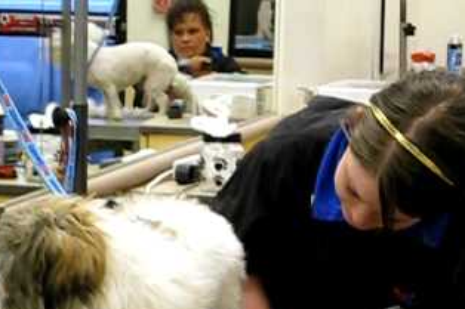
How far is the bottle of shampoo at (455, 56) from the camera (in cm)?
497.3
